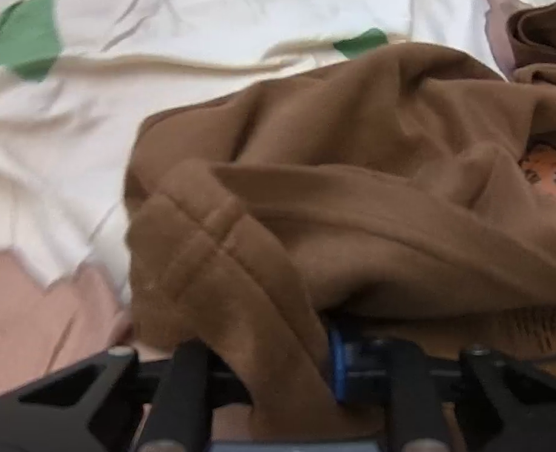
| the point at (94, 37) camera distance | 8.5 inches |
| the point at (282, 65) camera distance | 9.7 inches |
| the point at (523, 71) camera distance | 10.2 inches |
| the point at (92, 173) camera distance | 7.5 inches |
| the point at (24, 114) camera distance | 7.2 inches |
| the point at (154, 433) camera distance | 2.5 inches |
